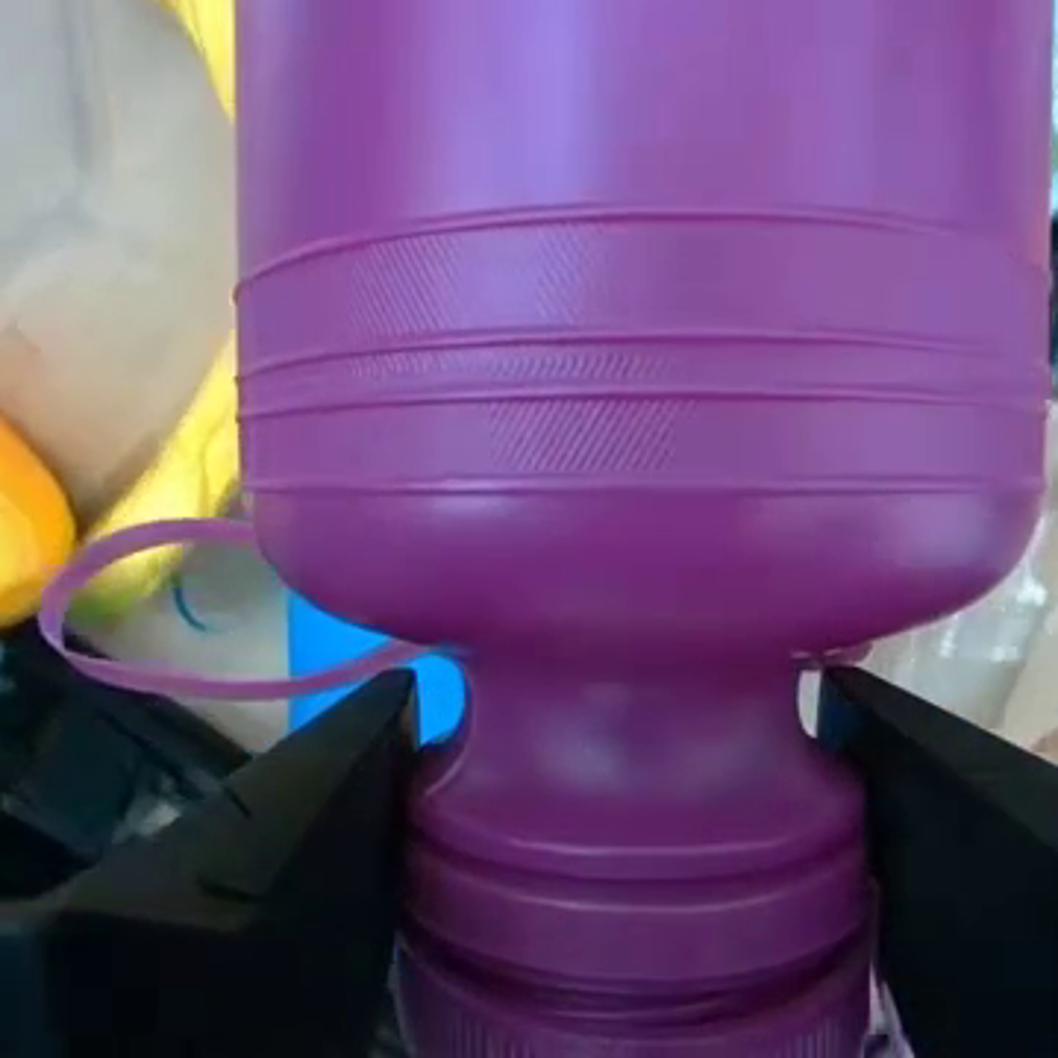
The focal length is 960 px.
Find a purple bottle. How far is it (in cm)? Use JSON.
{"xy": [642, 224], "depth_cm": 7.0}
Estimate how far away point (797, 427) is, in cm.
7.1
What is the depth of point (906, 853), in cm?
8.6
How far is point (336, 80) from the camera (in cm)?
7.6
